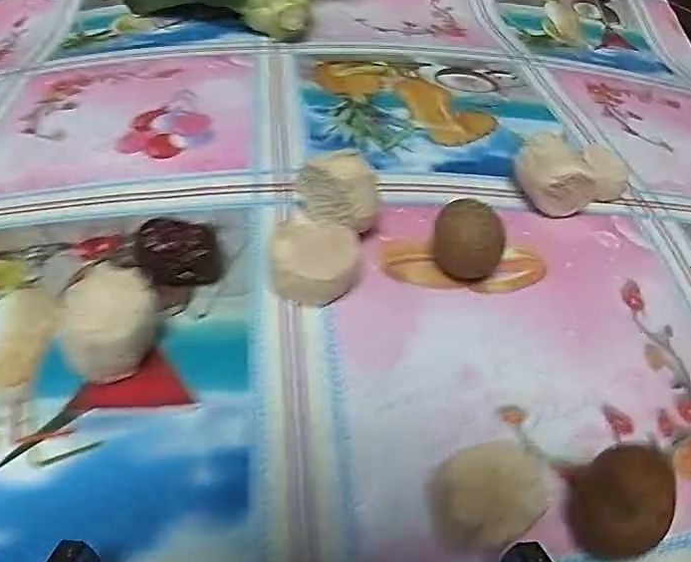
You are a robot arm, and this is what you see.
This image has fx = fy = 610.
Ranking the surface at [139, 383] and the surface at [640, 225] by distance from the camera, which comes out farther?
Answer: the surface at [640, 225]
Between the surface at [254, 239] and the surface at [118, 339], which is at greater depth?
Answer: the surface at [254, 239]
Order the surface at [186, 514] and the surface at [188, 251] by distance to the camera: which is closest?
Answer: the surface at [186, 514]
